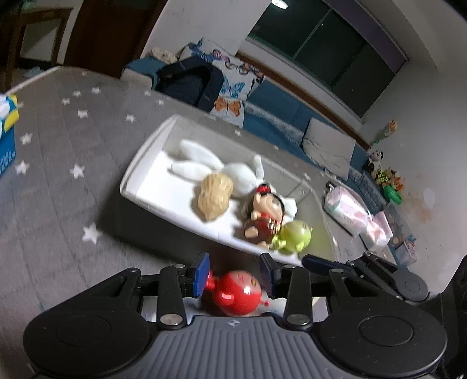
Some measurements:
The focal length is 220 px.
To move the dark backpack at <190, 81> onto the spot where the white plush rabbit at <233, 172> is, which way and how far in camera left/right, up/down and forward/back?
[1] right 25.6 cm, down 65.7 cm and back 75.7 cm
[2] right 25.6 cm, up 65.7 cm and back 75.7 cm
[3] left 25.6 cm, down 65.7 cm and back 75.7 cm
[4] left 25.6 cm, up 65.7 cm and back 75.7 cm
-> 1
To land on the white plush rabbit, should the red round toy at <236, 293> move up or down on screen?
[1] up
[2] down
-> 1
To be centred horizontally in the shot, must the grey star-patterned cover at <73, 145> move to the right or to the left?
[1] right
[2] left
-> 1
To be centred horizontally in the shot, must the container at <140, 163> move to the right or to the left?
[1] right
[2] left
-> 1
